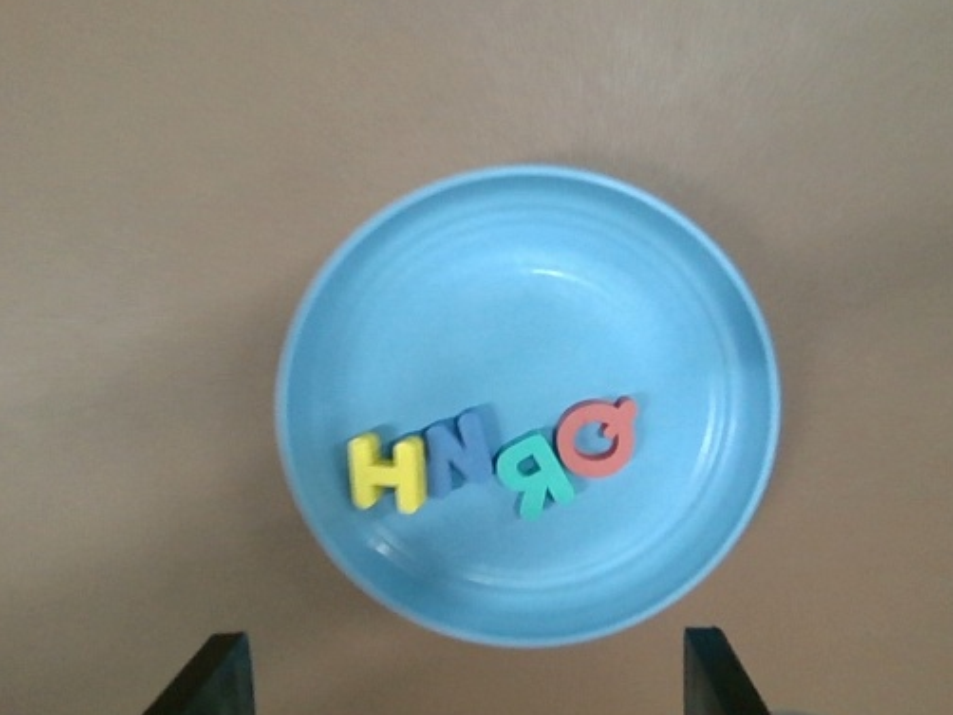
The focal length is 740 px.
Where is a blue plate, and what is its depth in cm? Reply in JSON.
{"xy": [524, 293], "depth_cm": 29.9}
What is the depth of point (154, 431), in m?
0.321
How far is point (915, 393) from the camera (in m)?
0.314
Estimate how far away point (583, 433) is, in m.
0.313
